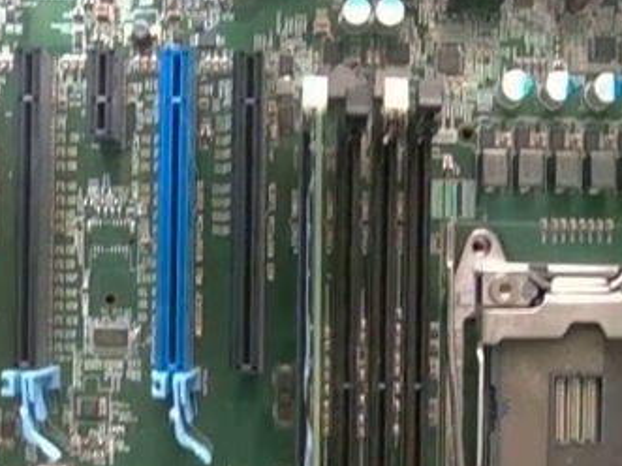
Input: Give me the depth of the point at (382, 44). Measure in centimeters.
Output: 22.2 cm
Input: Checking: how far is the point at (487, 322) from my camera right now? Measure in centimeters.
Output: 20.8 cm
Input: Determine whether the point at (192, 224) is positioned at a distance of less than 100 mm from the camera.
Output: no
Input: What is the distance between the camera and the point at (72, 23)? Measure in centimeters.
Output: 22.0 cm
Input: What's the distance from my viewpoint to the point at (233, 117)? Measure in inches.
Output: 8.3 in
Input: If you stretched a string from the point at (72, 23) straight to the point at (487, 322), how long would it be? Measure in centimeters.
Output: 14.8 cm
